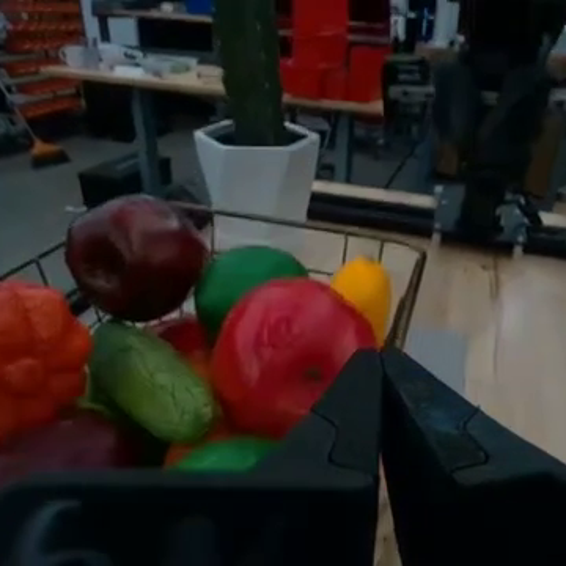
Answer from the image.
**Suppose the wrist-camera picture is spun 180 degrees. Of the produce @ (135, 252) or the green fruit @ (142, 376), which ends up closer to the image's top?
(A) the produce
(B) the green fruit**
(B) the green fruit

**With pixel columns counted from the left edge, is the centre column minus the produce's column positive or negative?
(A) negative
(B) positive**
(B) positive

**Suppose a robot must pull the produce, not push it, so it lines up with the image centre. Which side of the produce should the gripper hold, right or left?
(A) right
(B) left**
(A) right

